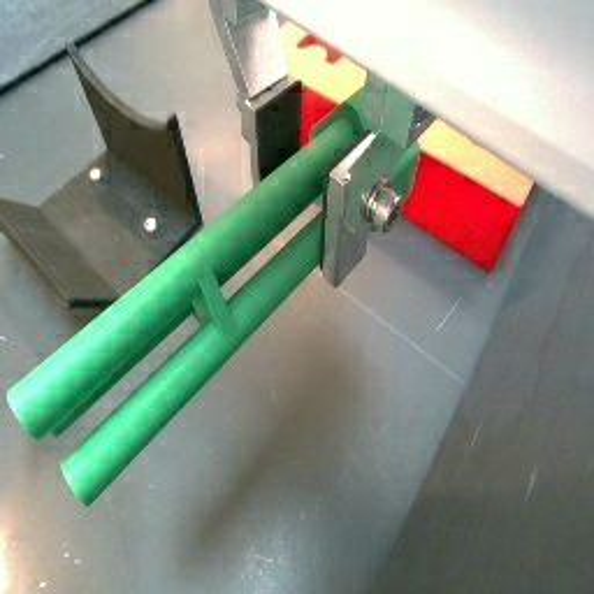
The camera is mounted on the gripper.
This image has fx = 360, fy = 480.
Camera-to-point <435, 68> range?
approx. 60 millimetres

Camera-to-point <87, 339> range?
approx. 93 millimetres

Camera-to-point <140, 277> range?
approx. 260 millimetres

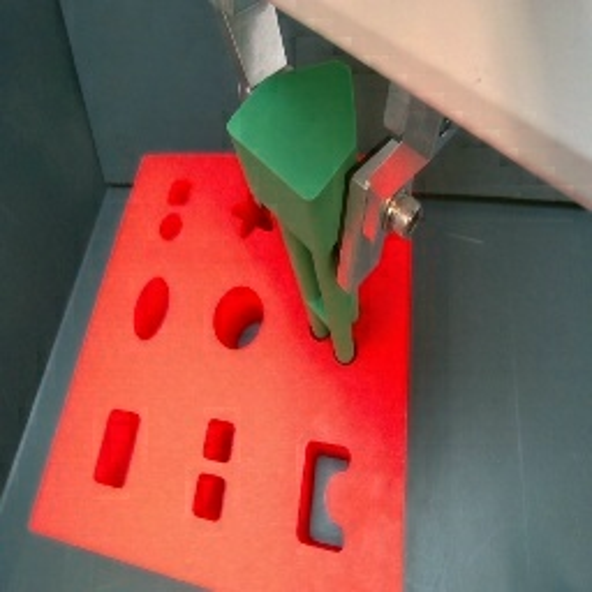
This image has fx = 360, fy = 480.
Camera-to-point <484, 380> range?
approx. 254 millimetres

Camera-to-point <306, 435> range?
approx. 216 millimetres

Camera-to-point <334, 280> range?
approx. 146 millimetres

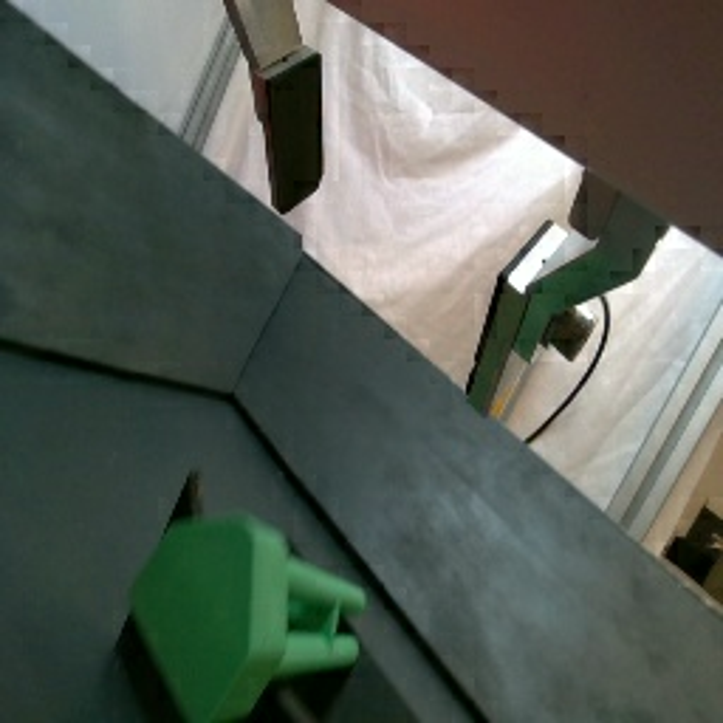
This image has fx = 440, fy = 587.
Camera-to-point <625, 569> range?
approx. 395 millimetres

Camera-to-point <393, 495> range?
approx. 431 millimetres

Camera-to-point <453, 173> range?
approx. 683 millimetres

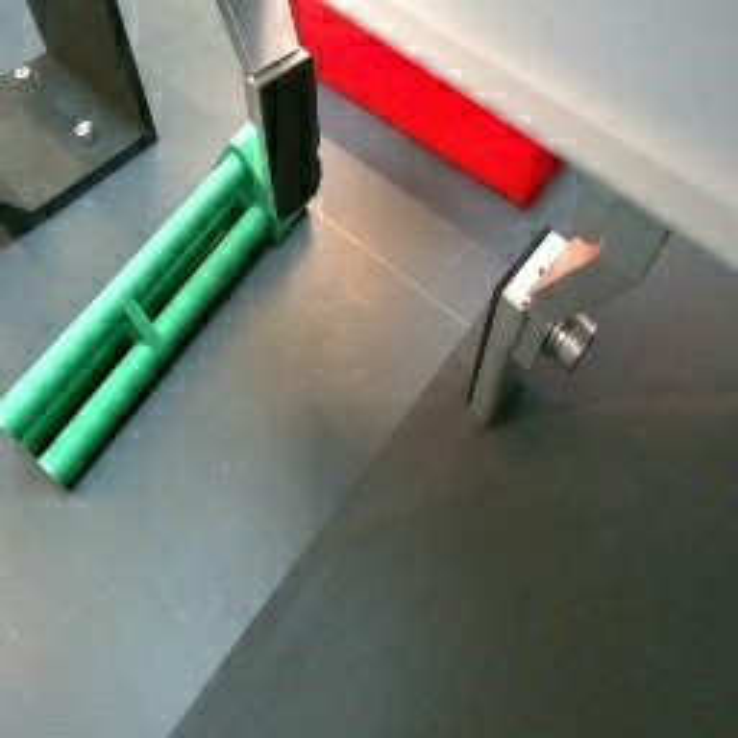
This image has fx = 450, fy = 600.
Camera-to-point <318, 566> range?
approx. 136 millimetres

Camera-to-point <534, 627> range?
approx. 74 millimetres

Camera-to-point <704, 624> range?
approx. 58 millimetres

